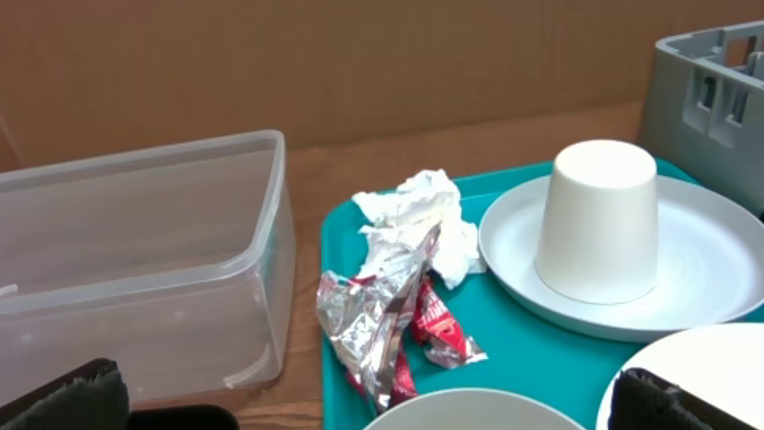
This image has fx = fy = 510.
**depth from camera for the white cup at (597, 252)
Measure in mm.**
It's roughly 305 mm from the lens.

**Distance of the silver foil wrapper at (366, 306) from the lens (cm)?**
29.2 cm.

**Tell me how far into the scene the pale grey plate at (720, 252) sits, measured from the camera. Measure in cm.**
The camera is 34.7 cm from the pale grey plate at (720, 252).

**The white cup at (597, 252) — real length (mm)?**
around 102 mm

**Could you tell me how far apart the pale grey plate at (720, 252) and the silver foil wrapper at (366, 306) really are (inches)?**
9.8 in or so.

